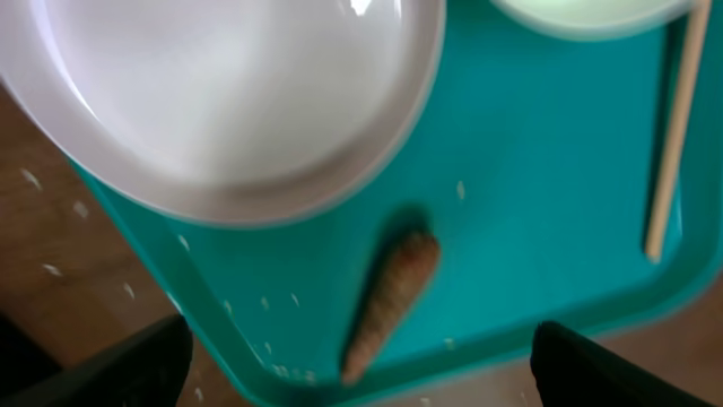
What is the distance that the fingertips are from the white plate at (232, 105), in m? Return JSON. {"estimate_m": 0.124}
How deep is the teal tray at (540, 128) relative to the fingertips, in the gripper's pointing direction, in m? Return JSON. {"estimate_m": 0.114}
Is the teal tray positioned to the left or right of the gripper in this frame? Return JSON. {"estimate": "right"}
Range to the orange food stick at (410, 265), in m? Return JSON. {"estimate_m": 0.198}
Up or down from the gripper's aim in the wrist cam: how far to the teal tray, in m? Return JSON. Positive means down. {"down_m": -0.025}
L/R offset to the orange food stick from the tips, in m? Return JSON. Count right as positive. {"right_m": 0.026}
